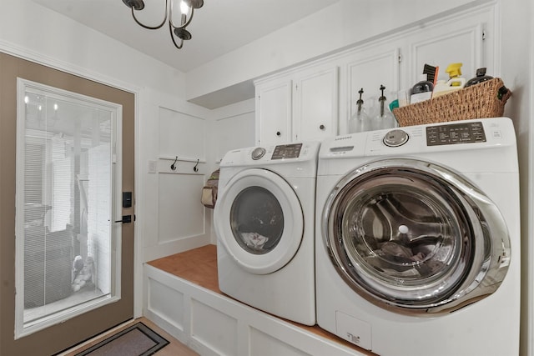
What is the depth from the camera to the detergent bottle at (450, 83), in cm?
110.1
